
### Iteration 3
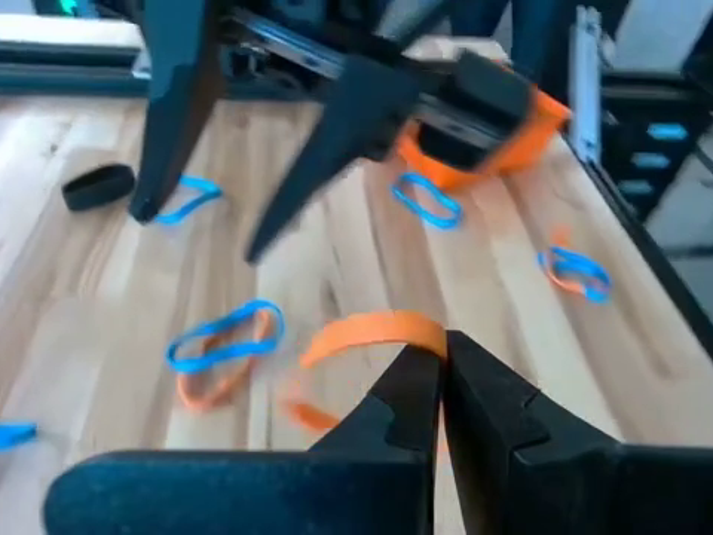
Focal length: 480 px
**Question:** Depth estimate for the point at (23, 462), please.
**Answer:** ~25.9 centimeters

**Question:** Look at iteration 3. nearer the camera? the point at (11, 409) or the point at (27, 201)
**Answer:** the point at (11, 409)


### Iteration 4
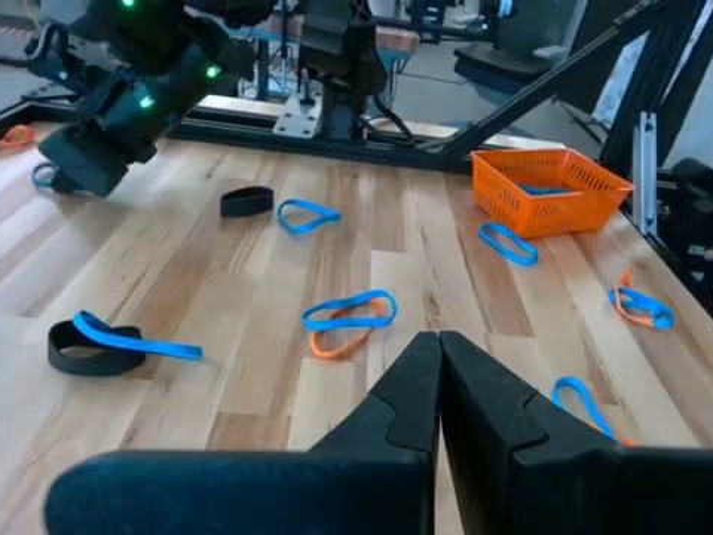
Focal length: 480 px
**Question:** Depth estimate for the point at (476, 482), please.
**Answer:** ~7.3 centimeters

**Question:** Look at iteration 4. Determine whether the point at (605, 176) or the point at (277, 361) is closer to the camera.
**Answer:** the point at (277, 361)

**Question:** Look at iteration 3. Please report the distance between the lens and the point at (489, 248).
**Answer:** ~38.3 centimeters

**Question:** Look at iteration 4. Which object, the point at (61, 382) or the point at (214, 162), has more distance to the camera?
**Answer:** the point at (214, 162)

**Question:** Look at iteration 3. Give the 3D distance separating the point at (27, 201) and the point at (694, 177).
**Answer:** ~232.0 centimeters

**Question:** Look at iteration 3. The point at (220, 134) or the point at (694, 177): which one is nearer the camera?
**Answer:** the point at (220, 134)

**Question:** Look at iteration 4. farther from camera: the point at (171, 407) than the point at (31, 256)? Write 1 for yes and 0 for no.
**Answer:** 0

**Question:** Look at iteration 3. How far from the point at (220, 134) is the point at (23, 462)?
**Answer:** ~31.2 centimeters

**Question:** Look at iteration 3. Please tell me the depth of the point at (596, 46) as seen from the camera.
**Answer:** ~47.5 centimeters

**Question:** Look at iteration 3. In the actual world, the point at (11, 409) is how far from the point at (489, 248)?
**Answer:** ~32.8 centimeters

